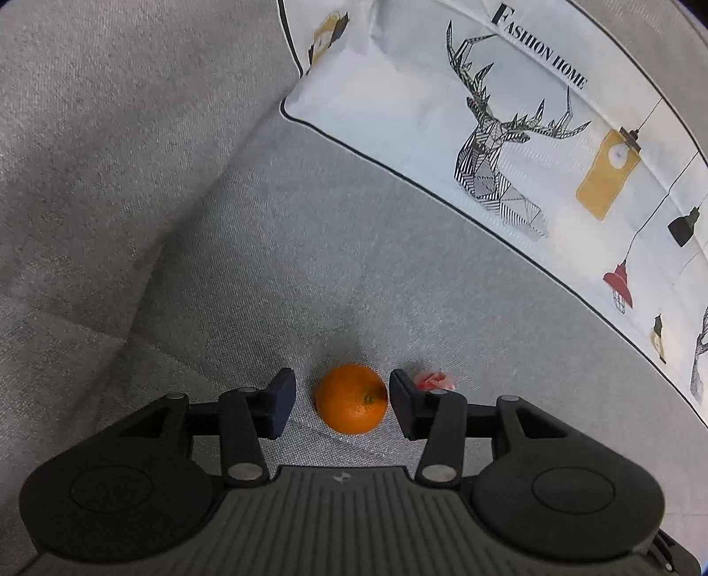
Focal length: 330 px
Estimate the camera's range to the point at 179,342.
roughly 16.7 cm
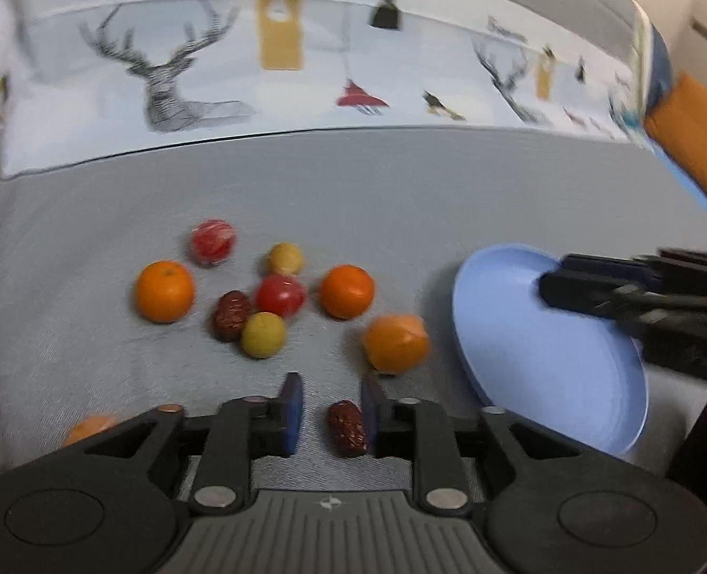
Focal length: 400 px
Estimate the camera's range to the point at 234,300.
roughly 22.9 cm
